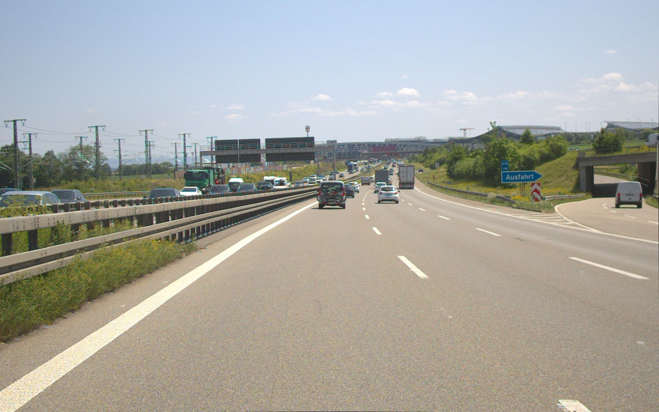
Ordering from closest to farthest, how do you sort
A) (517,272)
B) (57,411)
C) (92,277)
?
(57,411) < (92,277) < (517,272)

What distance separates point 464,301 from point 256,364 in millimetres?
6136

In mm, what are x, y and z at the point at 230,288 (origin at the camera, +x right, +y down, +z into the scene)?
(-1436, 1285, 17445)

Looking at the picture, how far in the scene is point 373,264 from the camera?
2329 cm

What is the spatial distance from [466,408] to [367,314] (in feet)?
19.7

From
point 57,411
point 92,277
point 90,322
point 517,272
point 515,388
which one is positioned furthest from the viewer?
point 517,272

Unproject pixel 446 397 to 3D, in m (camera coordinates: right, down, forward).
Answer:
(0.87, 1.42, 8.59)

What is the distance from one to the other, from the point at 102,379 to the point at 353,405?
2.22 m

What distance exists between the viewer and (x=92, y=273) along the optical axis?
15.2m

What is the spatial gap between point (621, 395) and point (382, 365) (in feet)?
7.20

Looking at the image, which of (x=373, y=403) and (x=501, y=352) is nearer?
(x=373, y=403)

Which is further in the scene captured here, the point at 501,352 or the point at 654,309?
the point at 654,309

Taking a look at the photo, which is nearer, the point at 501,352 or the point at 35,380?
the point at 35,380

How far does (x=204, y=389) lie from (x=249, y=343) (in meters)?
2.58

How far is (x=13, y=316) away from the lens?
11.6m

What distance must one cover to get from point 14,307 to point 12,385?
9.98 ft

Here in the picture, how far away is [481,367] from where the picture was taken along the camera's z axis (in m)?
10.1

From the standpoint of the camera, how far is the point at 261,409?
811cm

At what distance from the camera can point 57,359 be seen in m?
10.2

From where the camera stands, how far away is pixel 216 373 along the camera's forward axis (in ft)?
31.9

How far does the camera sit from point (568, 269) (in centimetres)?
2223

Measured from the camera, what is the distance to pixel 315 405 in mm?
8251

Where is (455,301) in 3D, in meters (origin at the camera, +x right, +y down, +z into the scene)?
(1.73, 1.34, 15.94)
